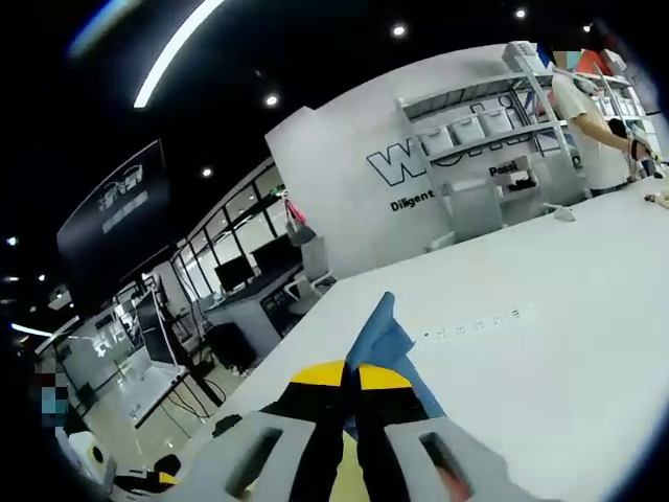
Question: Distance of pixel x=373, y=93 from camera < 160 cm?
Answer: No.

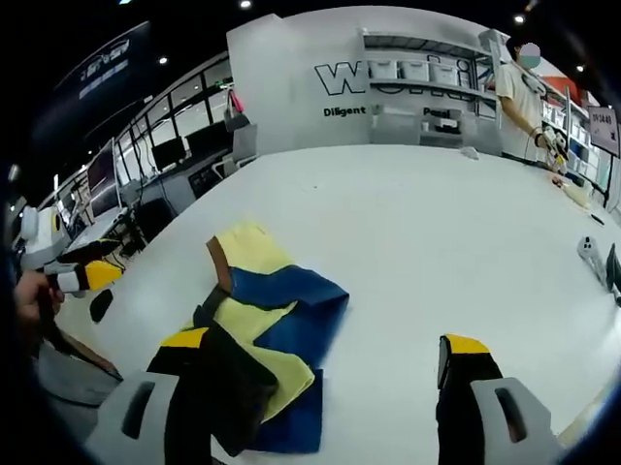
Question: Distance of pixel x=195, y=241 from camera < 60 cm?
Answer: Yes.

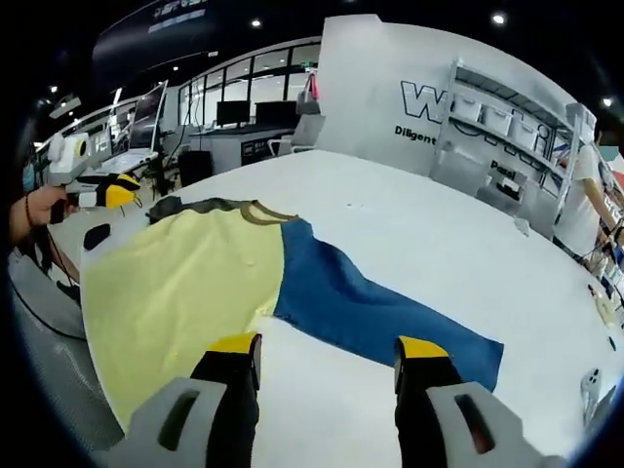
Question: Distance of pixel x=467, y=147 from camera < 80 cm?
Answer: No.

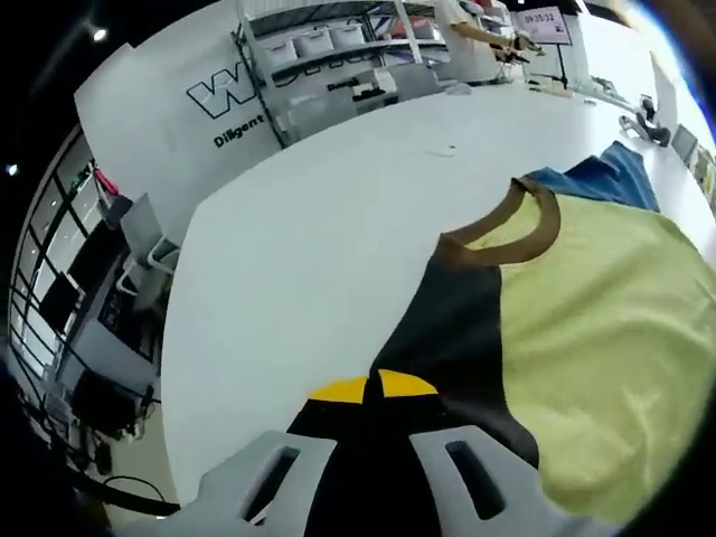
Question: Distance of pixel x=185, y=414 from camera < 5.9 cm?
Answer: No.

